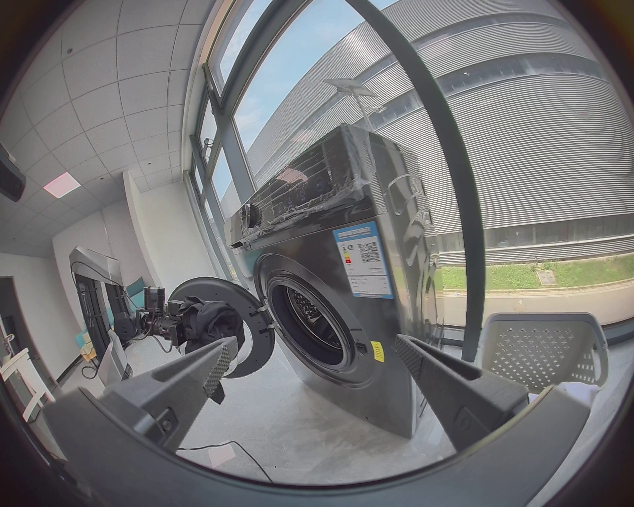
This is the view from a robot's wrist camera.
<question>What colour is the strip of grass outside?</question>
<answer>The grass is green.</answer>
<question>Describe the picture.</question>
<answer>A fisheye view past two gripper jaws shows a dark front-loading washing machine with its door open, standing by large windows in a white room, with a grey basket to the right and a large ribbed building outside.</answer>
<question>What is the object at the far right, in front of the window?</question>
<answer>A grey plastic basket with holes</answer>
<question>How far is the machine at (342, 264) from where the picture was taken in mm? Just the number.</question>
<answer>260</answer>
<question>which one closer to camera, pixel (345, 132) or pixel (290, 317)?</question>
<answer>pixel (345, 132)</answer>
